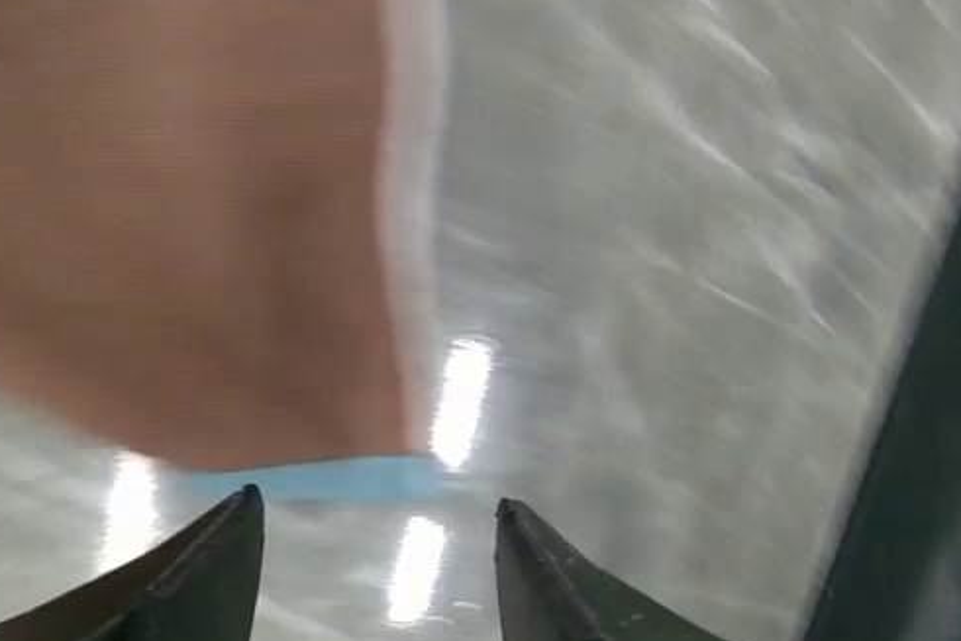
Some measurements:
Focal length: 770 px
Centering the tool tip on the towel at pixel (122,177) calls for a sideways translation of 0.08 metres left.
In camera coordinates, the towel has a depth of 0.22 metres.
